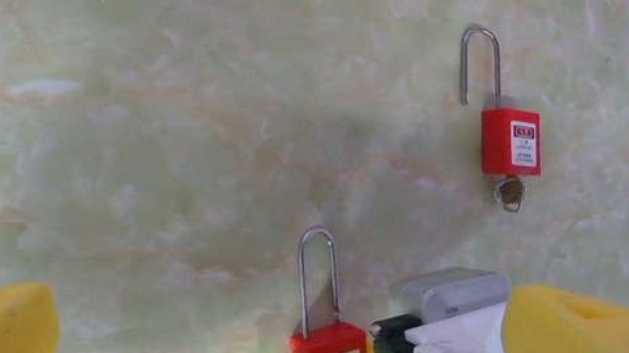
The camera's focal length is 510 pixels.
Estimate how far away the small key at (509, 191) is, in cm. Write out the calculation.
Physical span ≈ 2.4 cm
Opposite edges: (504, 211), (513, 178)
Apparent span = √((513 - 504)² + (211 - 178)²) = 34 px
Depth = focal length × physical span / apparent span = 510 × 2.4 / 34 = 36.0 cm
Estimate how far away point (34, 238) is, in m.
0.22
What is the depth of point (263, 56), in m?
0.28
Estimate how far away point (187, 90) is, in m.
0.26
